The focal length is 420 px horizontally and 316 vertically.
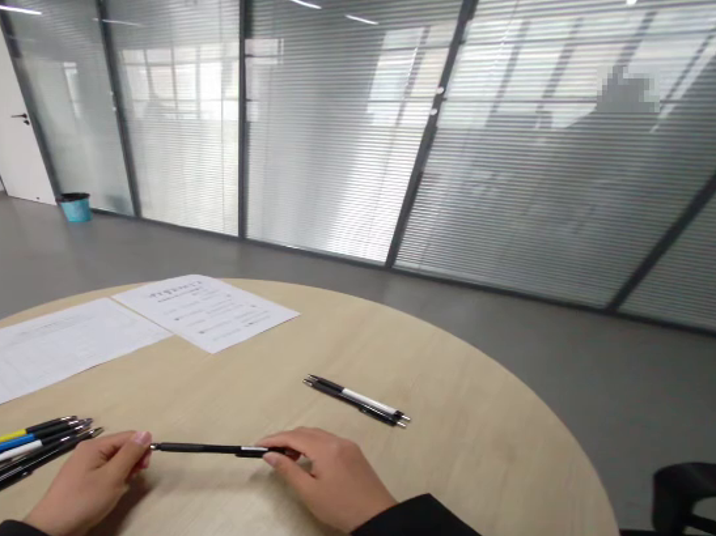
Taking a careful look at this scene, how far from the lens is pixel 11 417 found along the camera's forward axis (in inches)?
14.83

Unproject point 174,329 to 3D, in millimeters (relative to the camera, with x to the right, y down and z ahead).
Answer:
(-293, 131, 628)

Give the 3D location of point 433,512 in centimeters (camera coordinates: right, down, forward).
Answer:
(6.6, 27.6, 35.0)

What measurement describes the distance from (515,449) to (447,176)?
4009mm

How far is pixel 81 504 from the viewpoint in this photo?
24.5 cm

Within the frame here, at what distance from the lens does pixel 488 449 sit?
19.15 inches

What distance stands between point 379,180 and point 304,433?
568.6 centimetres

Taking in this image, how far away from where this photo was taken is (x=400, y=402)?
1.776ft

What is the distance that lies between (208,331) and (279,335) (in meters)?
0.12

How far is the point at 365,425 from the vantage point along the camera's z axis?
484 millimetres

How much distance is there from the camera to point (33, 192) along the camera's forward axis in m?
3.93

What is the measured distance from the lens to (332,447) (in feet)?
1.12

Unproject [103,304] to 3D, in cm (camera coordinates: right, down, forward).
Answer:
(-46.1, 8.1, 68.0)

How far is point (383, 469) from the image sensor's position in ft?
1.40

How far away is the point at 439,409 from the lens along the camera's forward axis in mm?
539
